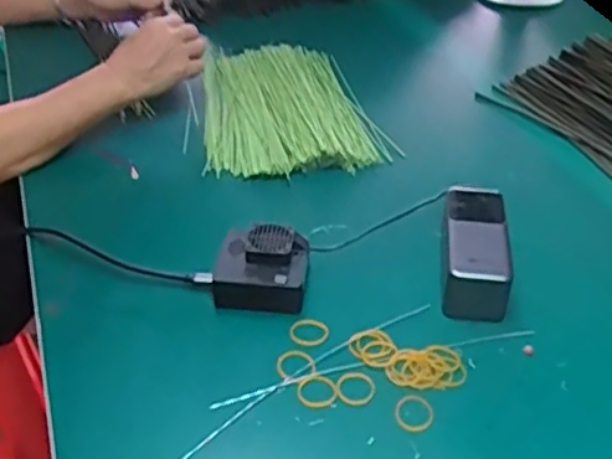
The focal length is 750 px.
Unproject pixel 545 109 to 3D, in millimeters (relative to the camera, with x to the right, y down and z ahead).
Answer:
(282, -141, 881)

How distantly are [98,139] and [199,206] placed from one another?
0.151m

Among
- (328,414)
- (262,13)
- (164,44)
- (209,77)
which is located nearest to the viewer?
(328,414)

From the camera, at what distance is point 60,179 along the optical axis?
0.809 m

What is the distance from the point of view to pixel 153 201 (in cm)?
80.0

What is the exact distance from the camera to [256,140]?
832mm

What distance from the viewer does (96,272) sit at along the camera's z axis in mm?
662

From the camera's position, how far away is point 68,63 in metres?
1.057

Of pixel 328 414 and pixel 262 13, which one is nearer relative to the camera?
pixel 328 414

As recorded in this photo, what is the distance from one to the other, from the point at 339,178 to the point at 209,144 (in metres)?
0.154

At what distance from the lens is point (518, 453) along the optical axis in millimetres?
542

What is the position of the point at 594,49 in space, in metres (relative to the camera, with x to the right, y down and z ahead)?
(0.350, -0.220, 0.909)

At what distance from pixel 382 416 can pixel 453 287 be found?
130 millimetres

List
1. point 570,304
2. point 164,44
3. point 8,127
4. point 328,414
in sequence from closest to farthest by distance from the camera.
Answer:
point 328,414, point 570,304, point 8,127, point 164,44

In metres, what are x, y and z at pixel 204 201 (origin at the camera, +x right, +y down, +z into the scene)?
(-0.108, -0.030, 0.796)

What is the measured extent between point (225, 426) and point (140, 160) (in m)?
0.366

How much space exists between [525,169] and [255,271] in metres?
0.333

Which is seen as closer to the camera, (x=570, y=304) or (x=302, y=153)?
(x=570, y=304)

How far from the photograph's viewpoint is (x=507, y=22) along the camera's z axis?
1170 mm

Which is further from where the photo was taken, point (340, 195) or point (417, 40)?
point (417, 40)

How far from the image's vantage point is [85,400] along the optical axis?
58.4 centimetres

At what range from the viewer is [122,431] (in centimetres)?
55.7

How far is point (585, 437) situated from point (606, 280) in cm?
16.9
